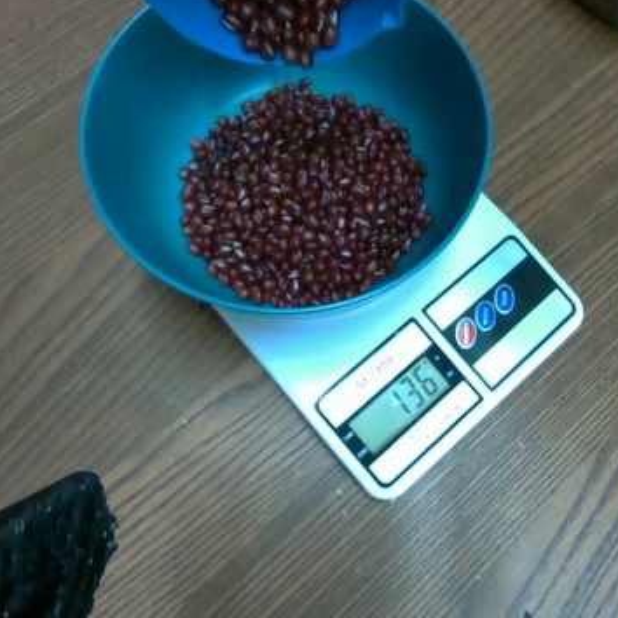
the bright blue scoop at (372, 14) vertical displacement from fingertip boresight, wrist camera: 7.6 centimetres up
the display at (407, 398) fingertip range: 19.2 centimetres
TCP lateral offset to the white scale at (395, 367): 0.4 centimetres right
end effector move to the teal bowl at (166, 86) (L/R, U/D, F/B): 10.6 centimetres left, 4.8 centimetres up, 21.7 centimetres forward
sideways alignment to the bright blue scoop at (372, 14): 0.5 centimetres left
